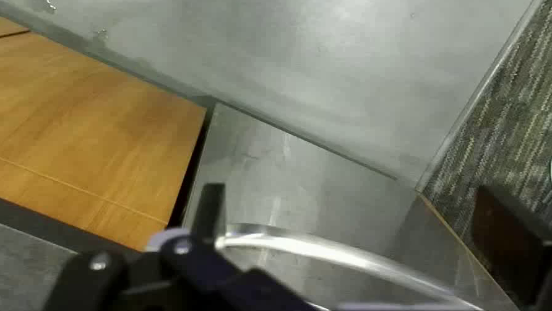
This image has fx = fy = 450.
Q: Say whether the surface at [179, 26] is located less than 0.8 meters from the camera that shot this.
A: No.
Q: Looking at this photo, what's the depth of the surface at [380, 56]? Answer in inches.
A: The surface at [380, 56] sits about 49 inches away.
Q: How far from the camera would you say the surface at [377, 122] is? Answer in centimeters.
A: About 130 centimeters from the camera.
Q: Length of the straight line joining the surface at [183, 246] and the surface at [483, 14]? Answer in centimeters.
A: I get 131 centimeters.
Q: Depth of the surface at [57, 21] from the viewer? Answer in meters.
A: Estimated at 1.17 meters.
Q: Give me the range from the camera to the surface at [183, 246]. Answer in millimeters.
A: Roughly 116 millimeters.
